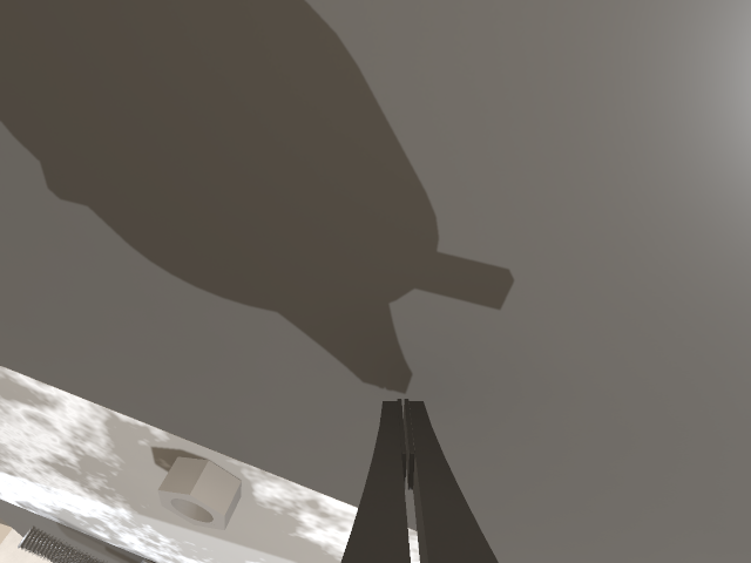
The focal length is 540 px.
Input: left or right of the jaws: the nut
Output: left
Input: I need to point straight at the spot at pixel [216, 341]. How much left/right, how much up/down (centimetres)?
Output: left: 6.0 centimeters / up: 1.0 centimeters
Input: Would the jaws have to travel up or down in the wrist-cam image to be aimed directly at the nut?
Output: down
Input: State the distance between the gripper fingertips and the spot at pixel [210, 438]. Report lengths in centimetres.
Output: 10.8 centimeters
Input: How far should you strafe to line up with the spot at pixel [198, 425] (centimetres)?
Output: left: 8.0 centimeters
Input: To point my fingers straight at the spot at pixel [198, 425], up or down in my image?
Output: down
